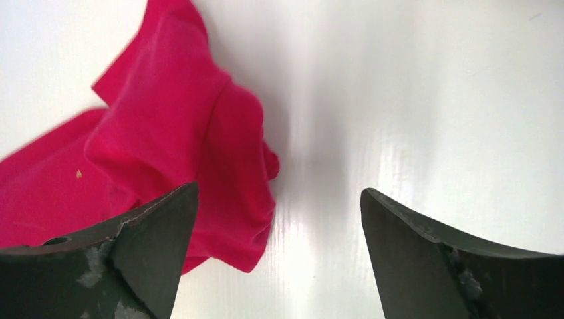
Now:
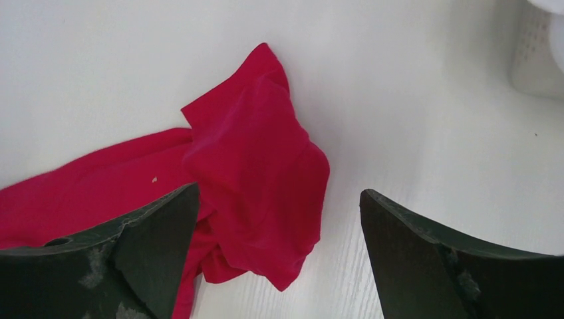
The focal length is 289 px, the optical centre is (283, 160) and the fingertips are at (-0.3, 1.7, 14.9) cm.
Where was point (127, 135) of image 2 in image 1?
[40, 128]
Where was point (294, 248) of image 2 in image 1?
[248, 221]
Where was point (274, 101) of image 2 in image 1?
[180, 41]
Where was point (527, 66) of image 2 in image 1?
out of view
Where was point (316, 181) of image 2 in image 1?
[246, 126]
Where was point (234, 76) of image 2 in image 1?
[139, 31]
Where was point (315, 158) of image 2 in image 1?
[240, 101]
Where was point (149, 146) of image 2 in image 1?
[66, 136]
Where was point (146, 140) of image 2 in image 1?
[61, 130]
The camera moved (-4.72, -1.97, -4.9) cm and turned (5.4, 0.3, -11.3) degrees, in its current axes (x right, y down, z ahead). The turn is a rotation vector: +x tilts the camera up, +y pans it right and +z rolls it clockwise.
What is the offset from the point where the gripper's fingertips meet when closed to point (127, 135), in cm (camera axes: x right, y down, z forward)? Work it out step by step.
In image 1: (40, 128)
Lens distortion: small
Corrected for the turn = (40, 128) rotated by (-5.4, -0.3, 11.3) degrees = (49, 109)
Shift in x = 49 - 127 = -78 px
Pixels from centre = 49 - 283 = -234 px
Depth = (focal length * move right - pixels from centre * move ahead) / shift = (289 * (-4.72) - (-234) * (-4.9)) / (-78) = (-1364.08 - 1146.6) / (-78) = -2510.68 / (-78) = 32.2 cm
Right of the camera ≈ -17.6 cm
Down from the camera ≈ -2.9 cm
From the fingertips = (right, down, depth) - fingertips = (-17.6, -2.9, 32.2) - (-0.3, 1.7, 14.9) = (-17.3, -4.6, 17.3) cm
Between the fingers? no
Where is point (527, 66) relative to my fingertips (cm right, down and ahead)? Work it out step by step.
In image 1: out of view, so can't triangulate
Estimated depth ≈ 24.4 cm
Right of the camera ≈ 20.9 cm
Down from the camera ≈ -8.1 cm
From the fingertips = (right, down, depth) - fingertips = (20.9, -8.1, 24.4) - (-0.3, 1.7, 14.9) = (21.2, -9.8, 9.5) cm
Between the fingers? no
